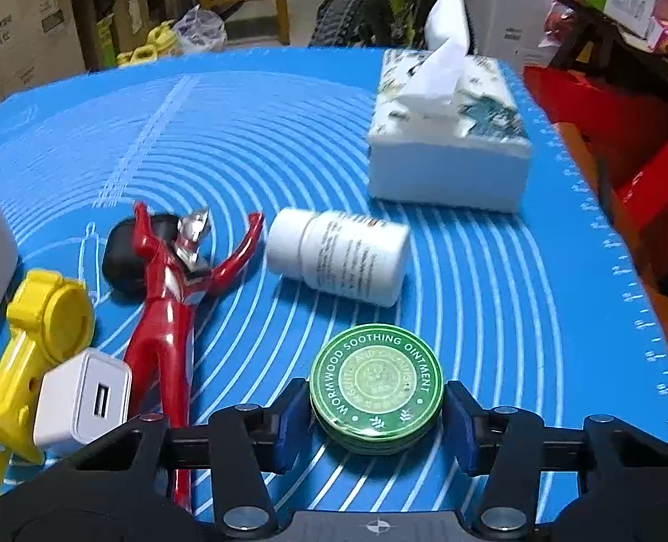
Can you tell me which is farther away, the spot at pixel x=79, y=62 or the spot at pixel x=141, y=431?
spot at pixel x=79, y=62
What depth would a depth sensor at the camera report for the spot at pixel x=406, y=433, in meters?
0.122
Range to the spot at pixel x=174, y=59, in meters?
0.458
